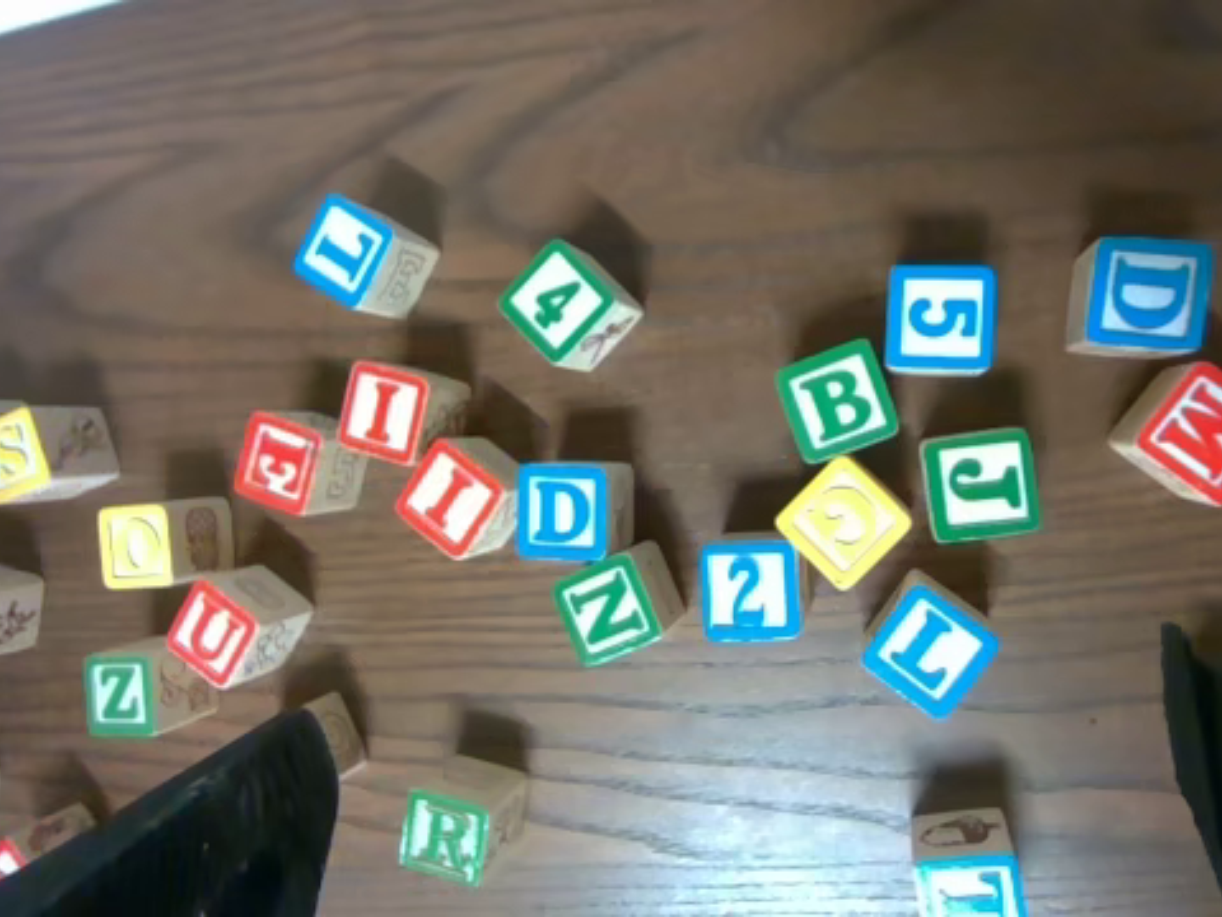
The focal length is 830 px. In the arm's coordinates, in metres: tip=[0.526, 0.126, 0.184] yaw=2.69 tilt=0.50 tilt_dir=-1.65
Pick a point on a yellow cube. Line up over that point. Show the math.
Yellow cube: pixel (843, 520)
Spot straight below the gripper: (829, 588)
Gap right in the picture: about 0.005 m
Gap up in the picture: about 0.020 m
Picture right, in the arm's axes = (cos(yaw), sin(yaw)) = (cos(2.69), sin(2.69)) = (-0.900, 0.436)
Picture up, in the arm's axes = (-sin(yaw), cos(yaw)) = (-0.436, -0.900)
Move = gap right * picture right + gap up * picture up = 0.005 * (-0.900, 0.436) + 0.020 * (-0.436, -0.900) = (-0.013, -0.016) m
Goal = tip + move = (0.526, 0.126) + (-0.013, -0.016) = (0.513, 0.110) m
Length of the move = sqrt((-0.013)^2 + (-0.016)^2) = 0.021 m
Lined up before the move (within 0.02 m)? 0.021 >= 0.02, so no
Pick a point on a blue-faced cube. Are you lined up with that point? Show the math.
Blue-faced cube: pixel (1144, 278)
Spot straight below the gripper: (829, 588)
Gap right in the picture: about 0.088 m
Gap up in the picture: about 0.088 m
Picture right, in the arm's axes = (cos(yaw), sin(yaw)) = (cos(2.69), sin(2.69)) = (-0.900, 0.436)
Picture up, in the arm's axes = (-sin(yaw), cos(yaw)) = (-0.436, -0.900)
Move = gap right * picture right + gap up * picture up = 0.088 * (-0.900, 0.436) + 0.088 * (-0.436, -0.900) = (-0.118, -0.041) m
Goal = tip + move = (0.526, 0.126) + (-0.118, -0.041) = (0.408, 0.085) m
Length of the move = sqrt((-0.118)^2 + (-0.041)^2) = 0.125 m
Lined up (within 0.02 m)? 0.125 >= 0.02, so no
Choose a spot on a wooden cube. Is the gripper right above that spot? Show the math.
Wooden cube: pixel (164, 538)
Spot straight below the gripper: (829, 588)
Gap right in the picture: about -0.239 m
Gap up in the picture: about 0.010 m
Picture right, in the arm's axes = (cos(yaw), sin(yaw)) = (cos(2.69), sin(2.69)) = (-0.900, 0.436)
Picture up, in the arm's axes = (-sin(yaw), cos(yaw)) = (-0.436, -0.900)
Move = gap right * picture right + gap up * picture up = -0.239 * (-0.900, 0.436) + 0.010 * (-0.436, -0.900) = (0.211, -0.113) m
Goal = tip + move = (0.526, 0.126) + (0.211, -0.113) = (0.737, 0.013) m
Length of the move = sqrt(0.211^2 + (-0.113)^2) = 0.239 m
Lined up (within 0.02 m)? 0.239 >= 0.02, so no
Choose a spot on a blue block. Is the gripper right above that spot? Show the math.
Blue block: pixel (352, 233)
Spot straight below the gripper: (829, 588)
Gap right in the picture: about -0.160 m
Gap up in the picture: about 0.114 m
Picture right, in the arm's axes = (cos(yaw), sin(yaw)) = (cos(2.69), sin(2.69)) = (-0.900, 0.436)
Picture up, in the arm's axes = (-sin(yaw), cos(yaw)) = (-0.436, -0.900)
Move = gap right * picture right + gap up * picture up = -0.160 * (-0.900, 0.436) + 0.114 * (-0.436, -0.900) = (0.094, -0.172) m
Goal = tip + move = (0.526, 0.126) + (0.094, -0.172) = (0.620, -0.046) m
Length of the move = sqrt(0.094^2 + (-0.172)^2) = 0.196 m
Lined up (within 0.02 m)? 0.196 >= 0.02, so no
